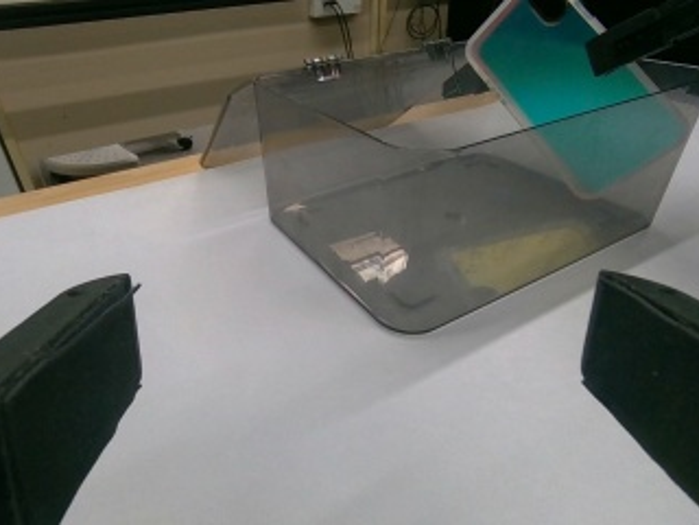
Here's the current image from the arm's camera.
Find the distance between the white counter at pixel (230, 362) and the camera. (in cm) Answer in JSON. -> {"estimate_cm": 22.6}
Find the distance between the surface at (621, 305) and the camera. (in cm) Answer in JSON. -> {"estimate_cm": 8.4}
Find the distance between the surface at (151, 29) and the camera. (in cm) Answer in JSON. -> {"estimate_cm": 121.9}
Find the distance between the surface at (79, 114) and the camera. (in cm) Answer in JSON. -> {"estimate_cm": 122.0}
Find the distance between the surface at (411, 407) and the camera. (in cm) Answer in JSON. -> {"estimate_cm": 20.7}
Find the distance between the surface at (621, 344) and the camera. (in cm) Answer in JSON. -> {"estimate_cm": 8.5}
